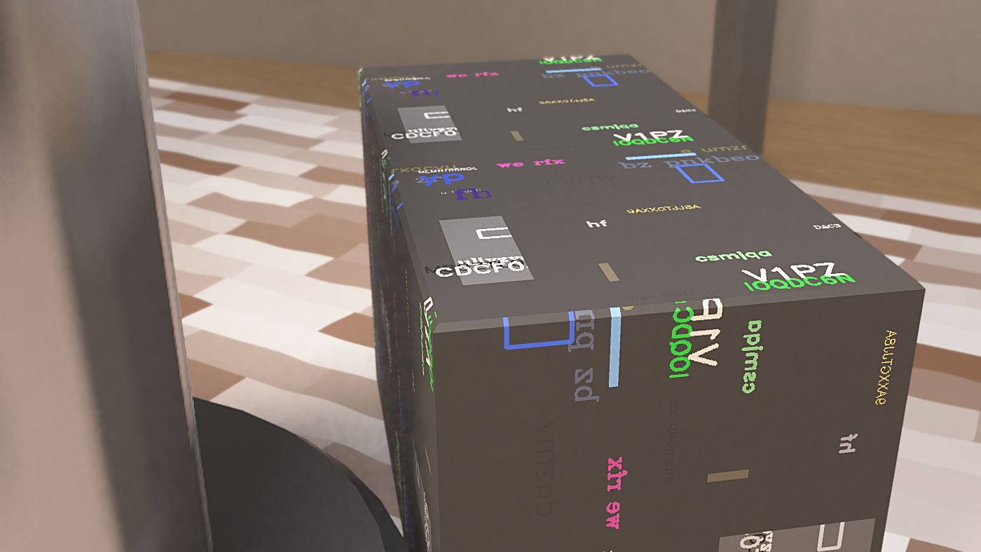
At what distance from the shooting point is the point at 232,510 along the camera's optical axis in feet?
0.545

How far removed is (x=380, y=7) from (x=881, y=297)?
3174mm

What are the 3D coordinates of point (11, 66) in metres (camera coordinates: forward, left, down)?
(0.096, 0.041, -0.018)

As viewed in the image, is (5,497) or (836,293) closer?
(5,497)

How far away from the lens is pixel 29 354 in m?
0.104

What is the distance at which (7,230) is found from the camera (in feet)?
0.326

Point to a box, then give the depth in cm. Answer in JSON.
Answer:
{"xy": [619, 322], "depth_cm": 13.1}

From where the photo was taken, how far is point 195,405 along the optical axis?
19.4cm

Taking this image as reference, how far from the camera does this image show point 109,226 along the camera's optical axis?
0.368 ft

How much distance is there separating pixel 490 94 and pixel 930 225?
0.664ft

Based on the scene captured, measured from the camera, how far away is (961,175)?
236.6 cm

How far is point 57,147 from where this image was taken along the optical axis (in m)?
0.102

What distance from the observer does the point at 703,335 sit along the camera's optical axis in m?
0.134

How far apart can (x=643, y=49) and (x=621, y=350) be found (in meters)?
2.951

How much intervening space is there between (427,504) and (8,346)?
6.7 centimetres

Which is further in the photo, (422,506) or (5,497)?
(422,506)

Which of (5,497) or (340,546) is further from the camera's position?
(340,546)

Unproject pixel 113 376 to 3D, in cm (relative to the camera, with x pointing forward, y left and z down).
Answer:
(11.5, 3.9, 1.0)
